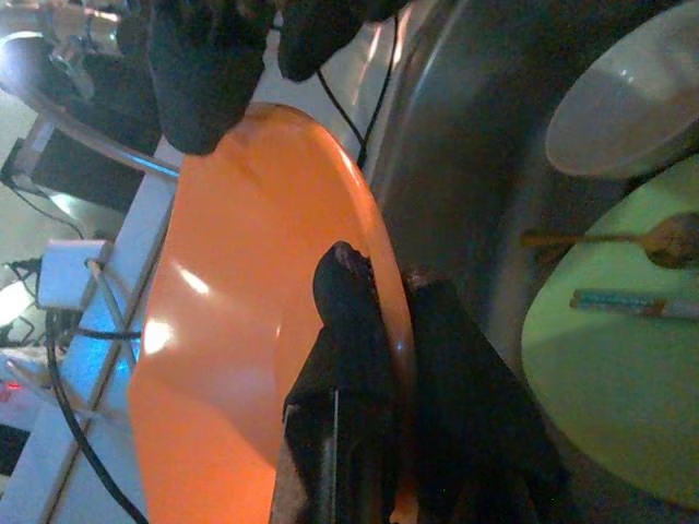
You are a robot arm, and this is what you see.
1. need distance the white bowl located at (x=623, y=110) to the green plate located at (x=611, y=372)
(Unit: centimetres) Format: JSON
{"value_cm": 22.5}
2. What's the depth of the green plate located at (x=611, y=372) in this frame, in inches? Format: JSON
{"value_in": 12.2}
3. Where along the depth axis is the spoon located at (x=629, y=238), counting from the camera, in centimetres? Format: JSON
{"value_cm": 32.7}
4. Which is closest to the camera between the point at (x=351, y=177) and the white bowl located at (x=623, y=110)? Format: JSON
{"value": "point at (x=351, y=177)"}
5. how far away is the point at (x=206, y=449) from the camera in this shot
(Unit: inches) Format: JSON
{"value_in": 8.2}
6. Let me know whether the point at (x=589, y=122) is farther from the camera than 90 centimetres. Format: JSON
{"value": false}
